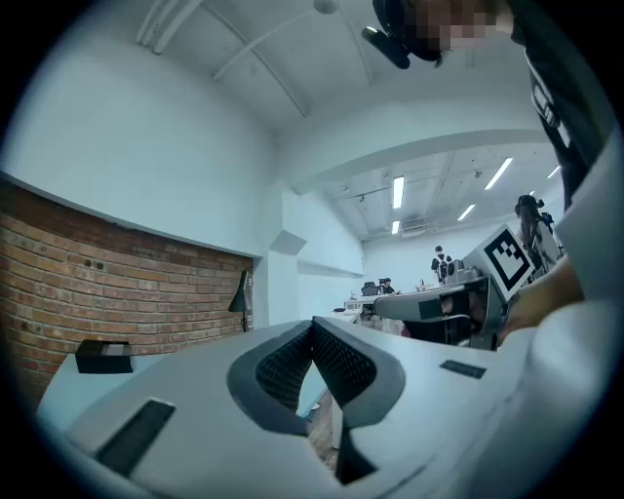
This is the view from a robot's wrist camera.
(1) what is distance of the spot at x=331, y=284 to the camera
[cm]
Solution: 280.5cm
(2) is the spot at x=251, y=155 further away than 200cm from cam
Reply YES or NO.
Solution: NO
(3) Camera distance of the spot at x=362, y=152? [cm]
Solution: 108.5cm
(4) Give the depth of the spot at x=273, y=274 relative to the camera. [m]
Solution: 1.180m
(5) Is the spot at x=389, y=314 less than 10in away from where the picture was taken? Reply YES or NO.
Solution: YES
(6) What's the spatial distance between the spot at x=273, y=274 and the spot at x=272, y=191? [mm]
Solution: 758mm
